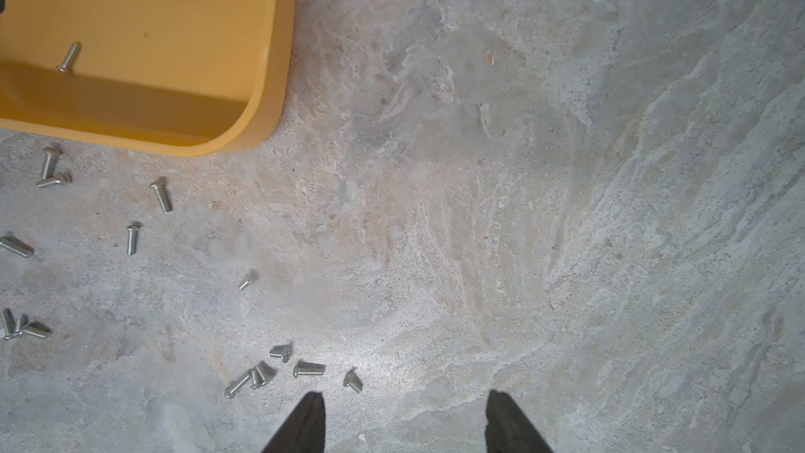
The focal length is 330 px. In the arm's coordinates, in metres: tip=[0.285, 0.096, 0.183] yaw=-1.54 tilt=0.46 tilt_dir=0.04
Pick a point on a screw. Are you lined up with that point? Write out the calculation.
Screw: at (26, 251)
Going straight down, the gripper lands at: (407, 284)
Gap right in the picture ≈ -0.312 m
Gap up in the picture ≈ 0.025 m
Picture right, in the arm's axes = (cos(yaw), sin(yaw)) = (cos(-1.54), sin(-1.54)) = (0.031, -1.000)
Picture up, in the arm's axes = (-sin(yaw), cos(yaw)) = (1.000, 0.031)
Move = gap right · picture right + gap up · picture up = -0.312 · (0.031, -1.000) + 0.025 · (1.000, 0.031) = (0.015, 0.313) m
New position = tip + move = (0.285, 0.096) + (0.015, 0.313) = (0.300, 0.409) m
Distance to move = √(0.015² + 0.313²) = 0.313 m
Lined up (within 0.02 m)? 0.313 ≥ 0.02, so no
